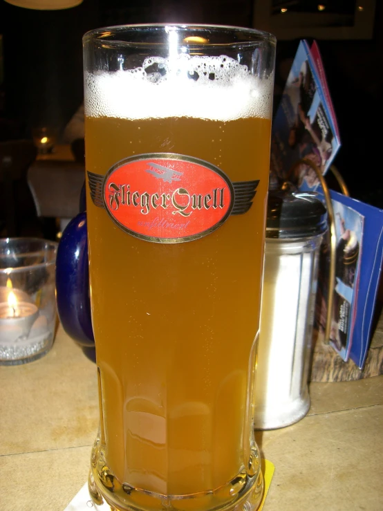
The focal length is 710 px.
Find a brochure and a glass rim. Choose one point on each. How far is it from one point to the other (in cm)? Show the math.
Brochure: pixel (303, 124), depth ~ 50.4 cm
Glass rim: pixel (179, 28), depth ~ 30.7 cm
Gap across the image ~ 8.5 cm
Depth gap = 50.4 - 30.7 = 19.7 cm
Total distance = sqrt(gap across the image**2 + depth gap**2) = sqrt(8.5**2 + 19.7**2) = 21.5 cm
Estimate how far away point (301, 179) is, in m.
0.533
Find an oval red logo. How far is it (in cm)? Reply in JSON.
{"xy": [167, 197], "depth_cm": 31.2}
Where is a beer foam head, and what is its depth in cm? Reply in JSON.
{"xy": [180, 90], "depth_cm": 30.9}
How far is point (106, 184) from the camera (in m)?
0.325
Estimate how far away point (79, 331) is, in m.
0.434
